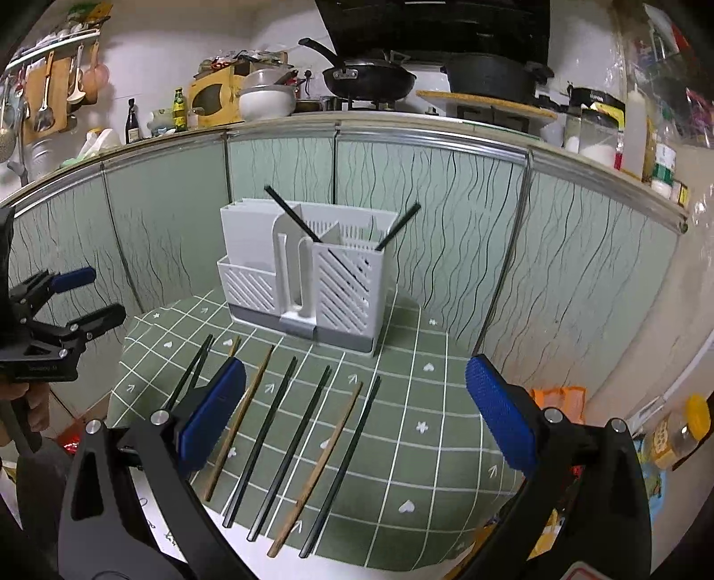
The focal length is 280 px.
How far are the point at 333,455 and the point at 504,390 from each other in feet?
0.764

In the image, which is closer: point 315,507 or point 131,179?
point 315,507

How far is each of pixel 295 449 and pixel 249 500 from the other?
0.079 metres

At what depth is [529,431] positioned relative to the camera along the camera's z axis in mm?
60

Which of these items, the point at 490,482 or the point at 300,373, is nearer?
the point at 490,482

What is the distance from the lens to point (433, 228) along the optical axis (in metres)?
0.597

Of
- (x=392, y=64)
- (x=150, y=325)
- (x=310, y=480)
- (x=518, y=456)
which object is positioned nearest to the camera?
(x=518, y=456)

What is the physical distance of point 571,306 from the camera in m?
0.477

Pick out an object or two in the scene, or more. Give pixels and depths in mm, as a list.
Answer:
- bench (446, 446): 256 mm

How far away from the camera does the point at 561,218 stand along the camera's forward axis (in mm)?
421

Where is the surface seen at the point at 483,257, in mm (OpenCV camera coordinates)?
(289, -61, 563)

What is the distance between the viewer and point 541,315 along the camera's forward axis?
1.729ft

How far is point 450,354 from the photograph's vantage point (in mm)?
382

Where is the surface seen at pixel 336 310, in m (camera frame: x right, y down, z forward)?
(-0.022, 0.032, 0.343)

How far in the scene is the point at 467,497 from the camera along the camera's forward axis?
0.658 feet

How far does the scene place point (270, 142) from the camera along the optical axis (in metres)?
0.699

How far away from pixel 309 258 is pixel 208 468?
10.78 inches
